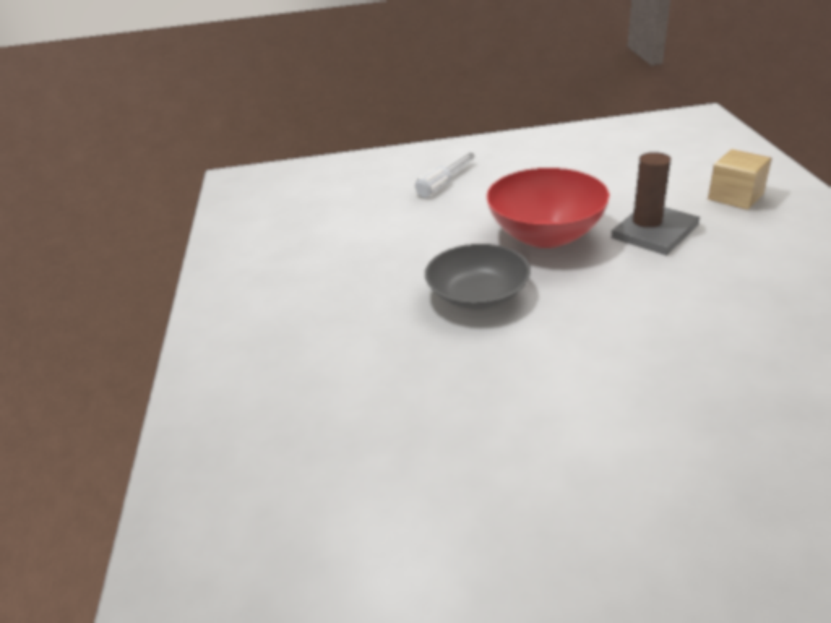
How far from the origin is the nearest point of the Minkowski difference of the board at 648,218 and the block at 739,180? 5.0 cm
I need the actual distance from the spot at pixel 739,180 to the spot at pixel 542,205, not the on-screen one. 18.7 cm
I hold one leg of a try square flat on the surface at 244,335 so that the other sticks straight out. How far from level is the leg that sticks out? 90°
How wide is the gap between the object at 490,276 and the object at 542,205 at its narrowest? 1.7 cm
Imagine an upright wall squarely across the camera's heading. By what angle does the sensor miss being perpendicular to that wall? 54°
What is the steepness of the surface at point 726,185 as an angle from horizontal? 90°
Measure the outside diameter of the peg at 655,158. 2.8 cm
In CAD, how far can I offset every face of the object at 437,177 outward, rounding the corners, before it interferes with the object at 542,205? 8.8 cm
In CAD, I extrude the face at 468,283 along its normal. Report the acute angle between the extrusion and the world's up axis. 1°
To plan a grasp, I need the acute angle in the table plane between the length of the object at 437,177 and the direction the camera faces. 42°
